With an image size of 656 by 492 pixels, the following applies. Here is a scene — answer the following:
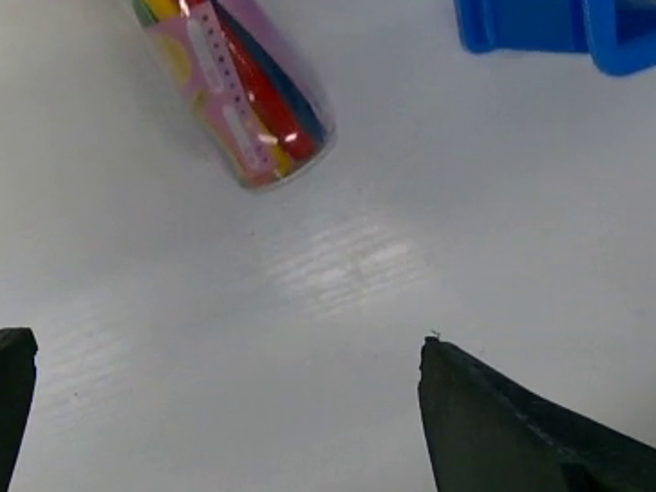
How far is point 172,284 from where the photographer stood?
293 mm

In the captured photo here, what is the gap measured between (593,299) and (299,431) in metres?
0.172

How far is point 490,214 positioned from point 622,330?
0.389ft

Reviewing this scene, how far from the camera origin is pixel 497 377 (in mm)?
119

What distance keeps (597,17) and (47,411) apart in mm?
252

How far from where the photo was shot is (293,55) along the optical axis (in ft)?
0.941

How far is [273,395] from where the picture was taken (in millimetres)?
327

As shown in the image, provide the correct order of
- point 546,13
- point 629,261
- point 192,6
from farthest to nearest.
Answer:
point 629,261 → point 546,13 → point 192,6

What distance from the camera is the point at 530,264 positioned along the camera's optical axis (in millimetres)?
366

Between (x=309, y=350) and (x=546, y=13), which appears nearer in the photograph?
(x=546, y=13)

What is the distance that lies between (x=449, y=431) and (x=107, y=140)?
18.9 cm

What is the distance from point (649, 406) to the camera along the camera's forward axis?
0.432m

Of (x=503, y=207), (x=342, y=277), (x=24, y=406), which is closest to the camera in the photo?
(x=24, y=406)

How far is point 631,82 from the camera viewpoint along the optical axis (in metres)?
0.359

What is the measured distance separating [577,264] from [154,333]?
0.718 ft

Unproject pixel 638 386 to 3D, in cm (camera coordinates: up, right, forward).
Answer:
(-8.1, 17.7, 42.3)

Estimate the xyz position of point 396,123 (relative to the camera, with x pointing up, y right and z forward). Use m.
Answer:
(0.052, 0.029, 0.314)

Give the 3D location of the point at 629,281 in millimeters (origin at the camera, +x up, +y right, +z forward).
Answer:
(-19, 160, 396)

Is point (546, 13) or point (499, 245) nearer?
point (546, 13)

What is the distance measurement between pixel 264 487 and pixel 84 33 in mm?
221

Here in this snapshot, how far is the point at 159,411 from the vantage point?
1.005ft

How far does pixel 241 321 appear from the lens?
310 mm

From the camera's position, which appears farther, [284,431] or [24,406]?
[284,431]
